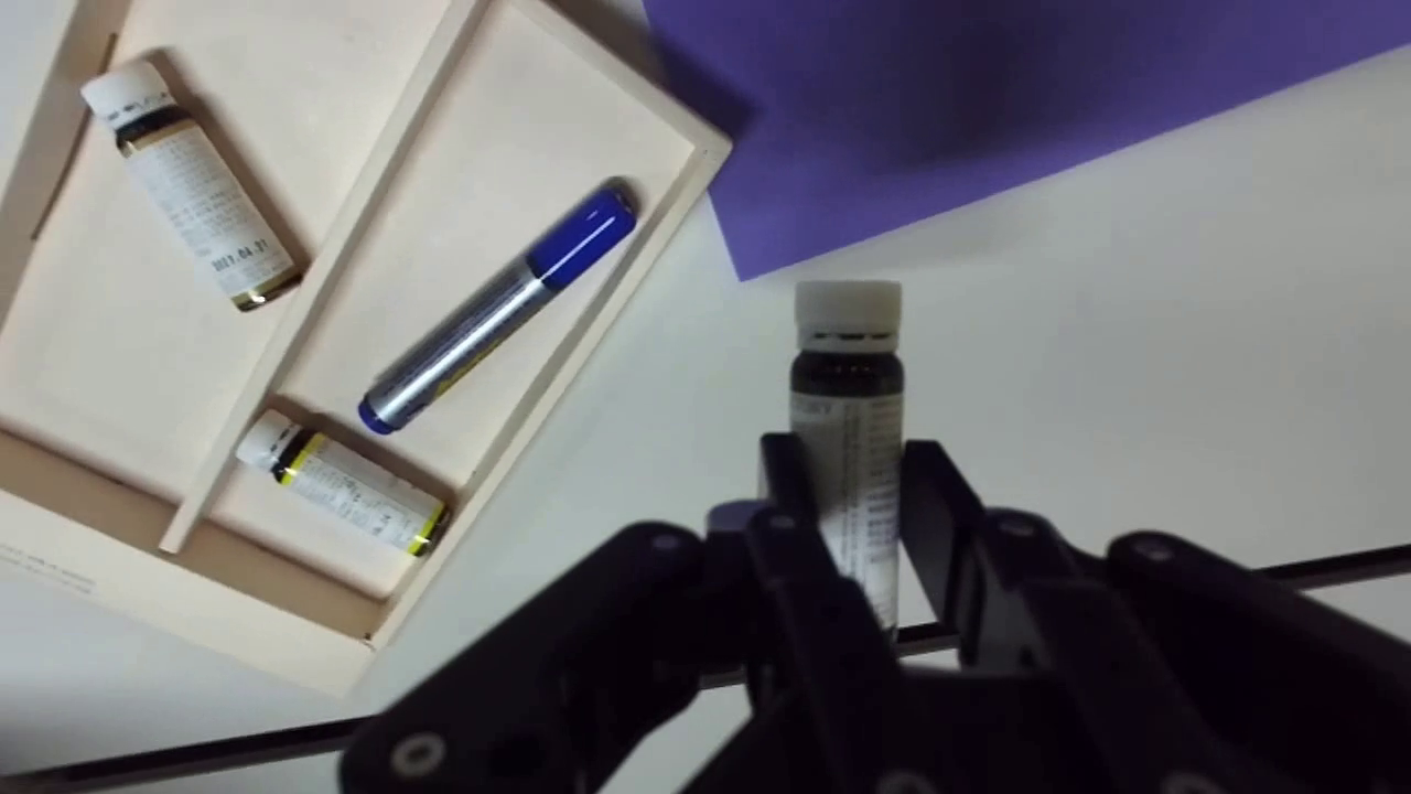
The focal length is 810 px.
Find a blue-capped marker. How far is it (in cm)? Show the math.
Position in the image: (496, 309)
Opposite edges: (364, 423), (630, 196)
Span in the image = √((630 - 364)² + (423 - 196)²) = 350 px
Actual span ≈ 13.1 cm
Depth = focal length × actual span / span in the image = 810 × 13.1 / 350 = 30.3 cm
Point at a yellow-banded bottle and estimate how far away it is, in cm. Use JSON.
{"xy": [359, 493], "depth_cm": 30.9}
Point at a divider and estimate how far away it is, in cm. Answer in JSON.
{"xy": [327, 277], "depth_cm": 27.6}
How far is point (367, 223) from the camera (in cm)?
28.2
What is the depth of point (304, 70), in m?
0.26
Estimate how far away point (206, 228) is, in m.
0.26
